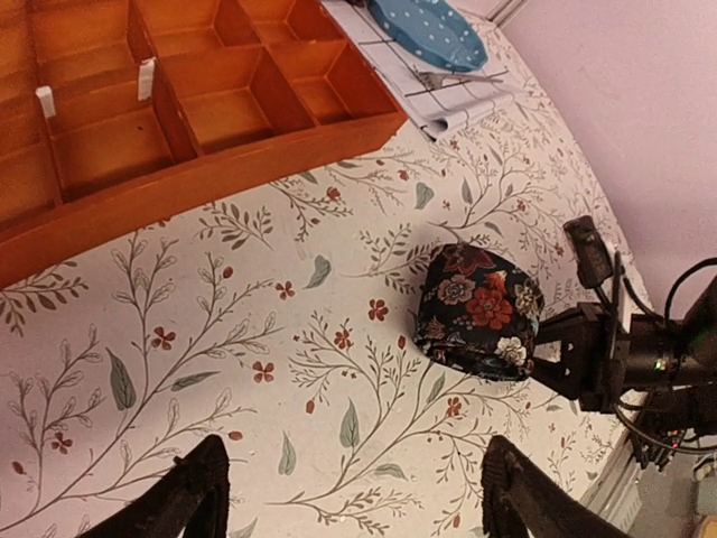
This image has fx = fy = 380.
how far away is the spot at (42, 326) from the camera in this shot About 0.164 meters.
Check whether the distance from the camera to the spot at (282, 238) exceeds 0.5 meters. No.
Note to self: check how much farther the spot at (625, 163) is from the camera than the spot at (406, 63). About 0.166 meters.
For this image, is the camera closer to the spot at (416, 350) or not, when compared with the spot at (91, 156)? No.
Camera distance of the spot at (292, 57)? About 0.277 meters.
